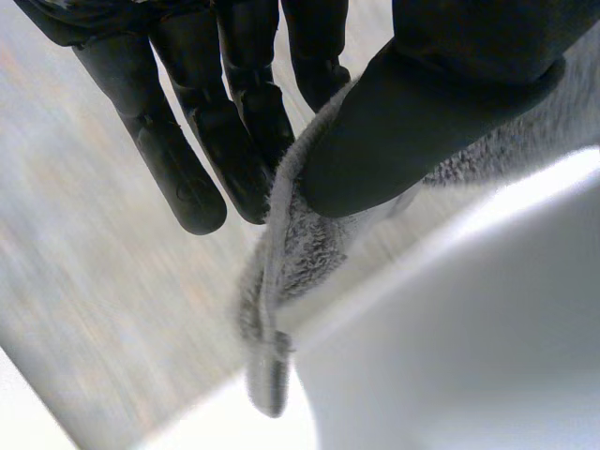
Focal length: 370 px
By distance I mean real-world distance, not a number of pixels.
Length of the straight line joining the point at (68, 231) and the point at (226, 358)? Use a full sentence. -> Between the point at (68, 231) and the point at (226, 358), the distance is 303 mm.
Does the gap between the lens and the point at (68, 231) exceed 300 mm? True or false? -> True
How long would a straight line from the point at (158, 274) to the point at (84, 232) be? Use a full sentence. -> From the point at (158, 274) to the point at (84, 232) it is 123 mm.
